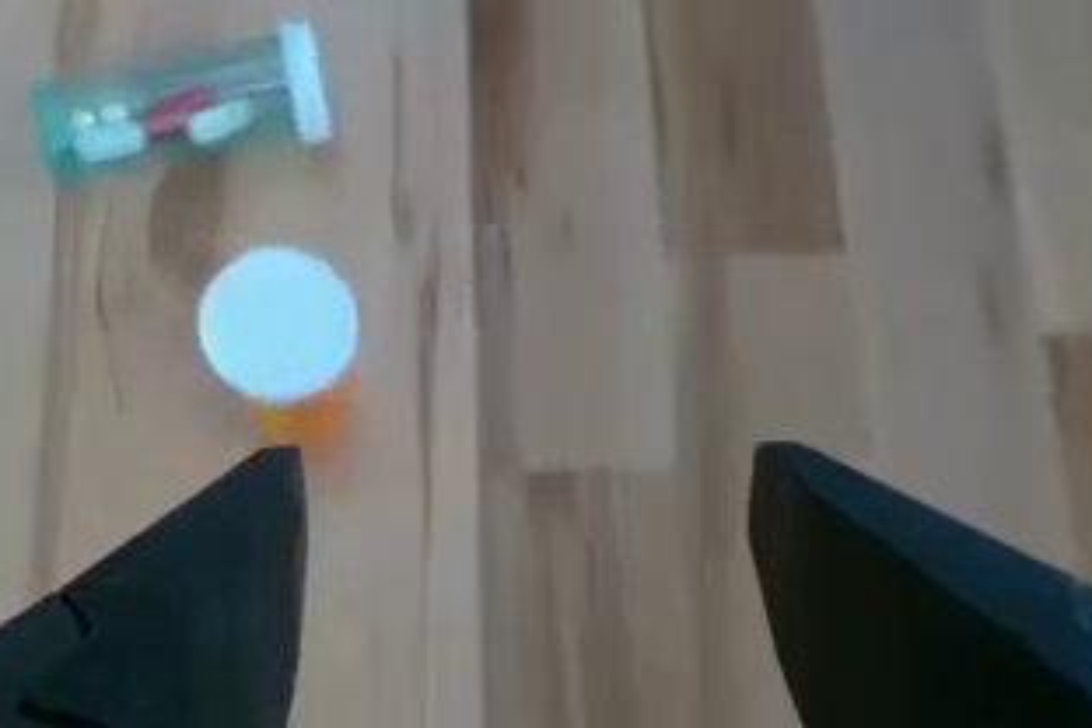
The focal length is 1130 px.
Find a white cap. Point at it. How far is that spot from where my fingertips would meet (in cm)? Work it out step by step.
Where the fingertips would meet: pixel (550, 488), depth ≈ 10.9 cm
White cap: pixel (285, 337), depth ≈ 19.0 cm
Forward = object depth - fingertip depth = 19.0 - 10.9 = 8.1 cm
Right of the fingertips ≈ -3.7 cm
Down from the fingertips ≈ -1.2 cm
Straight-line distance = sqrt(forward^2 + right^2 + down^2) = sqrt(8.1^2 + (-3.7)^2 + (-1.2)^2) = 9.0 cm
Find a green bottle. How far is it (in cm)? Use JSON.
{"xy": [183, 110], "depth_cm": 25.8}
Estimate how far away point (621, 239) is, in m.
0.263
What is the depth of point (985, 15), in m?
0.287
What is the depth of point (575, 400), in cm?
25.1
